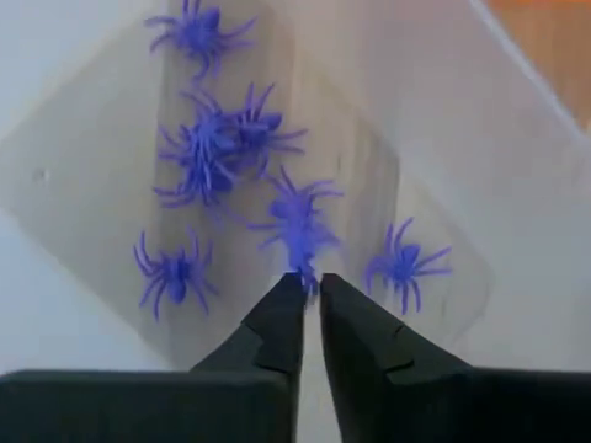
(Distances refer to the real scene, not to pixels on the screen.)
**how far point <116, 277> from point <51, 420>**
10.3 centimeters.

**camera to point <51, 420> distance pls**
3.4 centimeters.

**Hey, which is nearer the camera, point <421, 225> or point <116, 277>?**
Point <116, 277>.

**Has point <313, 196> got more than 5.7 centimeters of space between it and the camera? Write 1 for yes and 0 for no.**
1

**Which has the larger distance to the camera, point <17, 329> or point <421, 297>?**
Point <421, 297>.

**From the camera, how far is point <371, 43>?**
14.4 centimeters.

**From point <421, 225>, how far is point <313, 196>?**
4.3 centimeters.

